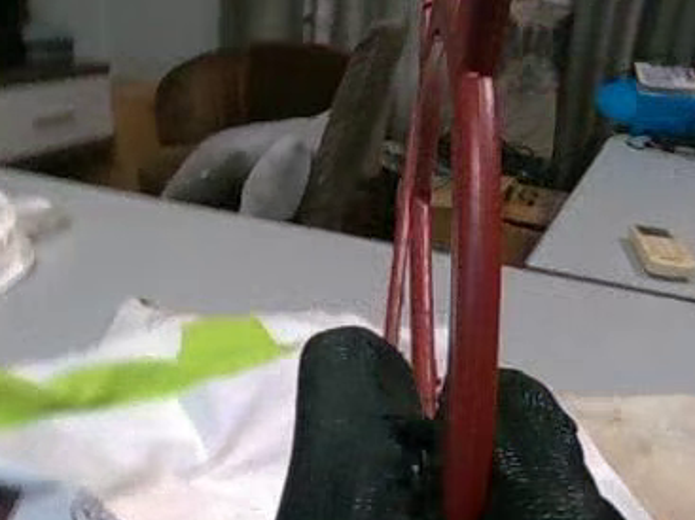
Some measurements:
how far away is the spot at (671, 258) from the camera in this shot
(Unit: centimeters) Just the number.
75.1

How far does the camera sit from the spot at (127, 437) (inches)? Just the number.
14.7

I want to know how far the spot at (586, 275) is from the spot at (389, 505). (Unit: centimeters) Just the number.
71.8

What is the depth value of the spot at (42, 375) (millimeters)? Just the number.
419

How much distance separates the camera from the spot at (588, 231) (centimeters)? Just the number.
86.5

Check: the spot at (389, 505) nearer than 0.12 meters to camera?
Yes

